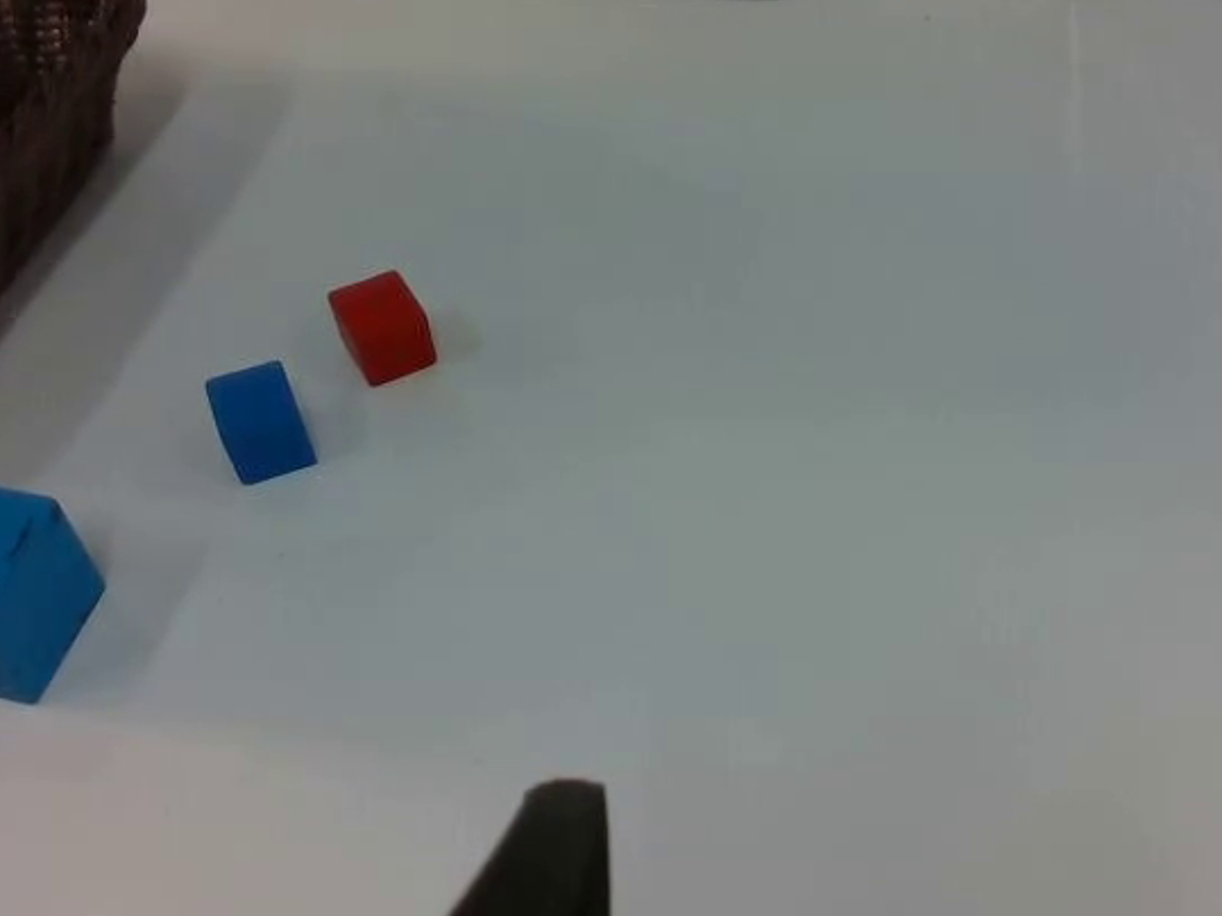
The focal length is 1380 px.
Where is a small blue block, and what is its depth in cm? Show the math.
Pixel: (252, 404)
Edge pixels: (243, 371), (277, 474)
Size in pixels = √((277 − 243)² + (474 − 371)²) = 108 px
Real size ≈ 3.9 cm
Distance from the camera = focal length × real size / size in pixels = 1380 × 3.9 / 108 = 49.8 cm
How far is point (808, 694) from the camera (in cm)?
44.7
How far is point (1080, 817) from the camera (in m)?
0.418
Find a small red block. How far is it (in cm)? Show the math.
Pixel: (384, 327)
Edge pixels: (366, 280), (402, 375)
Size in pixels = √((402 − 366)² + (375 − 280)²) = 102 px
Real size ≈ 3.9 cm
Distance from the camera = focal length × real size / size in pixels = 1380 × 3.9 / 102 = 52.8 cm
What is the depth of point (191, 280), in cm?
58.7
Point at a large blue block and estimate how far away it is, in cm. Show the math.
Pixel: (21, 577)
Edge pixels: (23, 493), (23, 701)
Size in pixels = 701 − 493 = 208 px
Real size ≈ 6.7 cm
Distance from the camera = focal length × real size / size in pixels = 1380 × 6.7 / 208 = 44.5 cm
